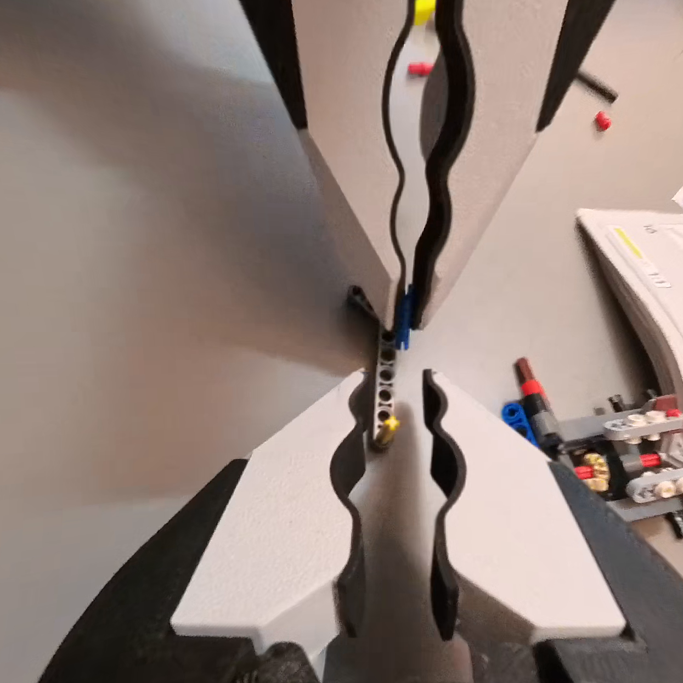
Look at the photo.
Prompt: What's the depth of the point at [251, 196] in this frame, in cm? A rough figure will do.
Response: 21 cm

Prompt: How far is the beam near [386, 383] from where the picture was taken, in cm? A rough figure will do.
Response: 16 cm

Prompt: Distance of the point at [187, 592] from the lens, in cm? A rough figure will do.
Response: 7 cm

